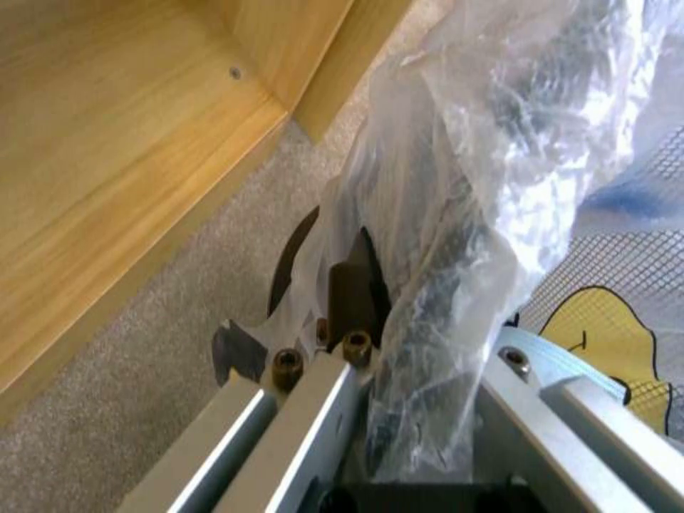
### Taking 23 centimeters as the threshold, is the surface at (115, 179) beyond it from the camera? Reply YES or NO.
YES

